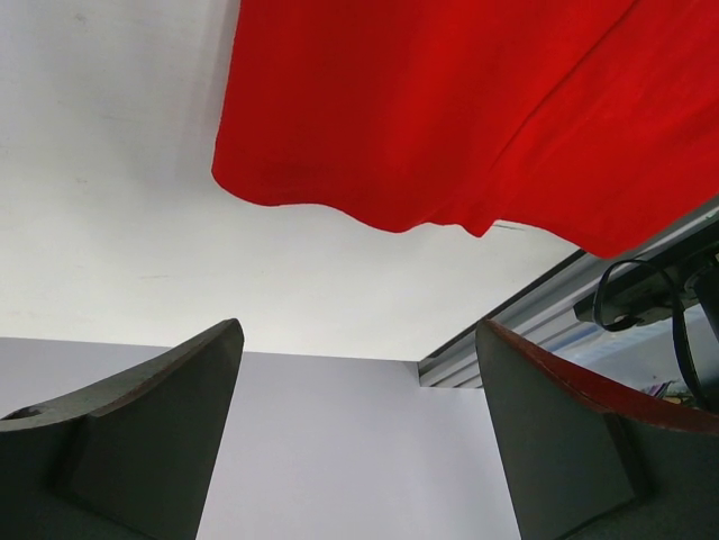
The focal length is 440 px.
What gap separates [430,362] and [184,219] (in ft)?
1.060

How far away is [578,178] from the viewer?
0.171 meters

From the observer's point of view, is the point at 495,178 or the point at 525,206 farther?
the point at 525,206

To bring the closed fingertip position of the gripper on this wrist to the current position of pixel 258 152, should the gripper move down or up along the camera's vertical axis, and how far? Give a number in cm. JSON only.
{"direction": "up", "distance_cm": 5.8}

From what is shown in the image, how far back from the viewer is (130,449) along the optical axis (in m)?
0.079

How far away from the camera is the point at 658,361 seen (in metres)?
0.418

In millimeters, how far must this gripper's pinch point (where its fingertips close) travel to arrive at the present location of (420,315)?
165

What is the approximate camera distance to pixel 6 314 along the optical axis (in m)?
0.273

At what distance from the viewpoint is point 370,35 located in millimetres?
115

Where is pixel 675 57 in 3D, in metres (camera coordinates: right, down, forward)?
(0.093, -0.065, 0.130)

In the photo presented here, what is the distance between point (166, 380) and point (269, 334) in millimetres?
233

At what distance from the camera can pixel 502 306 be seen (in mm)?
327

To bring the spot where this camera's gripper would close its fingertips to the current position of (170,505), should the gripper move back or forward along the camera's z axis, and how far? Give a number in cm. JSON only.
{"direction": "back", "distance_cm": 5.5}

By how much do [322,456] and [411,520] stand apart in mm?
104

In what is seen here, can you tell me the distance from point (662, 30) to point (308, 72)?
3.92 inches

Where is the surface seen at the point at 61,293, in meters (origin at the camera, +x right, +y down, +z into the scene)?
(-0.176, 0.009, 0.254)

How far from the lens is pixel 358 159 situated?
0.500 feet

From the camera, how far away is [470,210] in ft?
0.596

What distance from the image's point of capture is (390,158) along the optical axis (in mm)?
153

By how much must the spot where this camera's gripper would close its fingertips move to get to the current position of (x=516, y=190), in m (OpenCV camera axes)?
(0.061, -0.051, 0.023)

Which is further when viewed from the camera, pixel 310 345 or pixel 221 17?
pixel 310 345

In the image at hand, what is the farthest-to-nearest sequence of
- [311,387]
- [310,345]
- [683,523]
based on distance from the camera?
[311,387] → [310,345] → [683,523]

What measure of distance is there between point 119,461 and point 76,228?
0.161 metres

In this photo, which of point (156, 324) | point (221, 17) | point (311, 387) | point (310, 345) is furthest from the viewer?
point (311, 387)

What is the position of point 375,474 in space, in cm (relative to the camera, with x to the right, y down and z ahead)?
(1.2, 18.7, 41.7)

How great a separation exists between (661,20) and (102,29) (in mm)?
153

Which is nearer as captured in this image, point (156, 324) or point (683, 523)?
point (683, 523)
